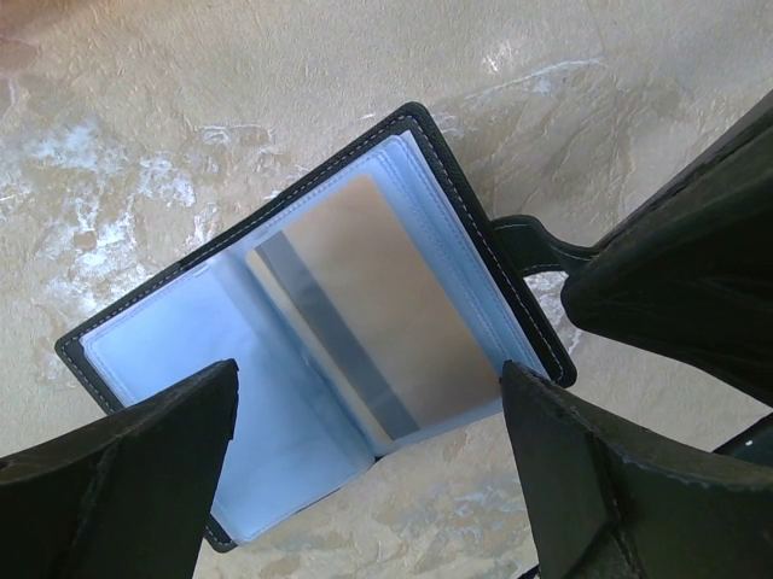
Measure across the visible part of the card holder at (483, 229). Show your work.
Physical span ≈ 9.9 cm
Edge pixels: (237, 224), (391, 452)
Apparent span = √((391 - 237)² + (452 - 224)²) = 275 px
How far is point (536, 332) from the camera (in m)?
0.15
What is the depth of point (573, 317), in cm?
10.9
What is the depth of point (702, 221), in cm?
6.7
